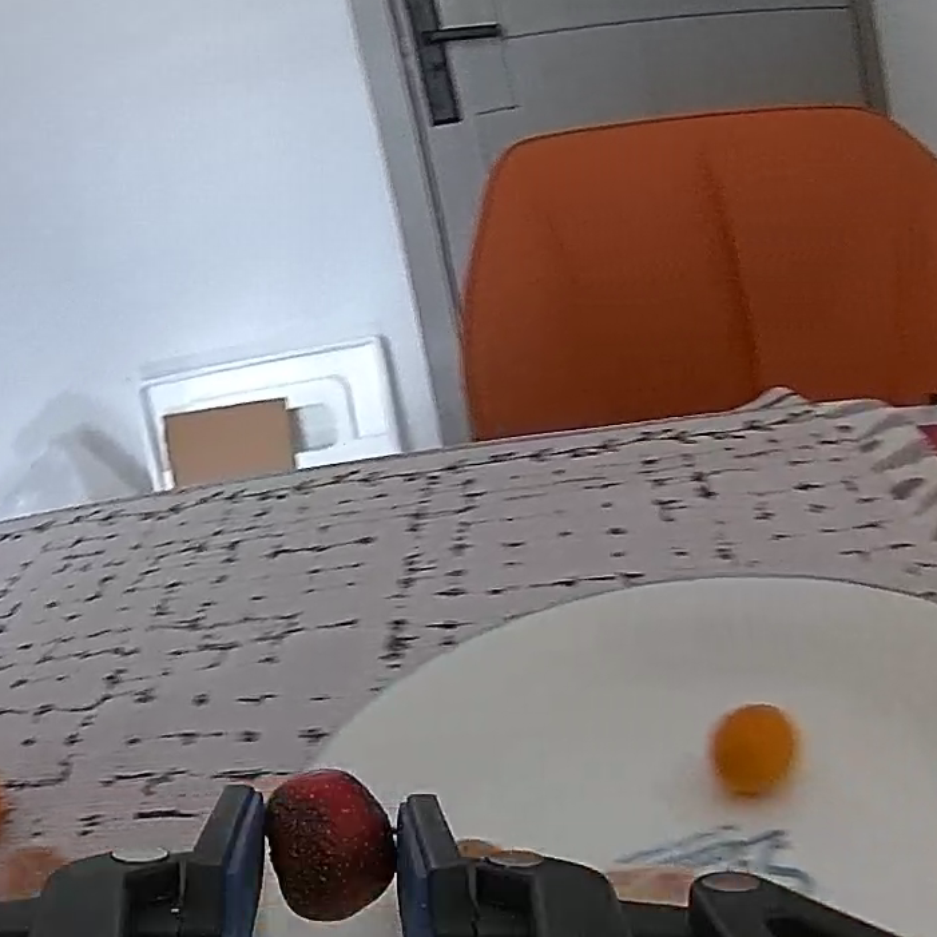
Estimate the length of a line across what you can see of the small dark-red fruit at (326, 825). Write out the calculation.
Real size ~ 1.9 cm
Edge pixels: (313, 771), (349, 916)
Size in the image = sqrt((349 - 313)**2 + (916 - 771)**2) = 149 px
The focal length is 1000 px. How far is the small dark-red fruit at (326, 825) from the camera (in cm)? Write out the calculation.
Distance = focal length * real size / size in the image = 1000 * 1.9 / 149 = 12.8 cm
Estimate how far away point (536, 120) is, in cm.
151.3
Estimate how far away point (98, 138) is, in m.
1.64
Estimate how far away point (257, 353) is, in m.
1.78
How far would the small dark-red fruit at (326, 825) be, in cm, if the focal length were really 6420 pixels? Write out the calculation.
Distance = focal length * real size / size in the image = 6420 * 1.9 / 149 = 81.9 cm
